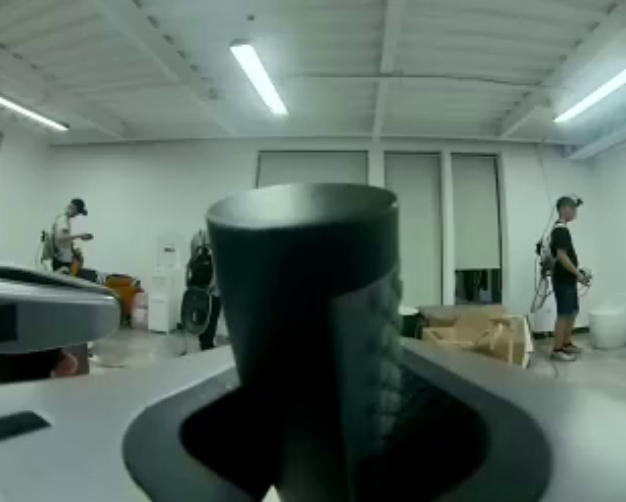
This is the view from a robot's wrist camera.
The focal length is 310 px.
Out of the spot at (210, 80) and the spot at (517, 167), the one further from the camera is the spot at (517, 167).
Of the spot at (135, 127) and the spot at (525, 151), the more remote from the camera is the spot at (135, 127).
Measured from the camera, the spot at (466, 257) is 3.85 m away.
The photo places the spot at (592, 159) at a depth of 3.21 m.
From where the picture was taken, the spot at (411, 94) is about 2.93 m away.
